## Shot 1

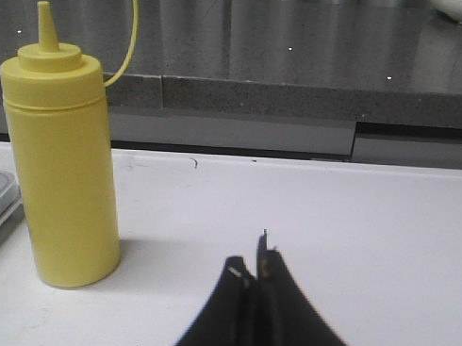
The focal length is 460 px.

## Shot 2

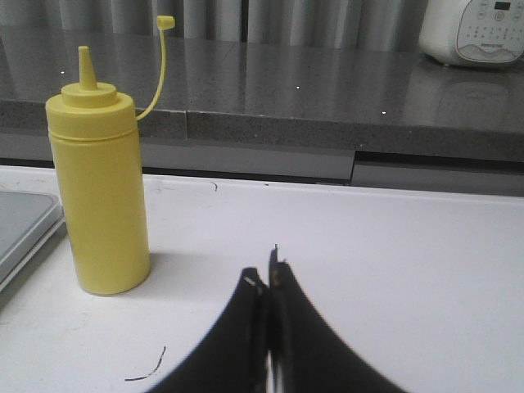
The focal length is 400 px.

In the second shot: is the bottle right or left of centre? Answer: left
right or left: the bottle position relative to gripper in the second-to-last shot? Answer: left
